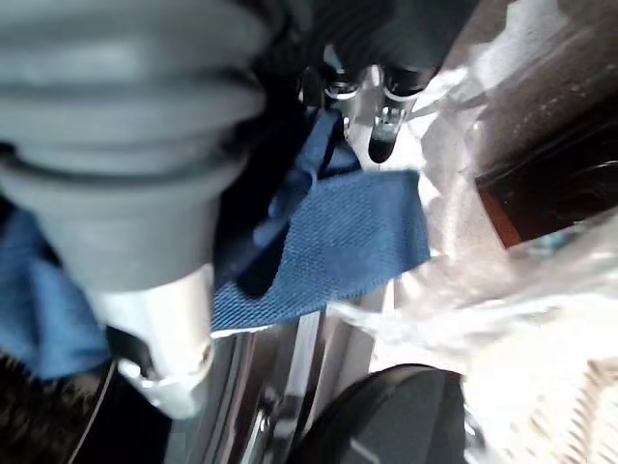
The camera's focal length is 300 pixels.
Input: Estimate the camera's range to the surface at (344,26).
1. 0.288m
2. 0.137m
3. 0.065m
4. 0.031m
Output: 3
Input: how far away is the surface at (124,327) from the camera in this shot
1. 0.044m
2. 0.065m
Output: 2
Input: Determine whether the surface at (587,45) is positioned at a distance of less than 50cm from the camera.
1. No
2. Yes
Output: 2
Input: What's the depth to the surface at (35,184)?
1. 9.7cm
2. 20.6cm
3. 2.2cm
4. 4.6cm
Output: 4
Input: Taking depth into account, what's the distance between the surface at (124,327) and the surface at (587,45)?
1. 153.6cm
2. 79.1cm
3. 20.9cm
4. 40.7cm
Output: 4
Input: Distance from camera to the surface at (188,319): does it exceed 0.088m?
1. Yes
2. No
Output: 2
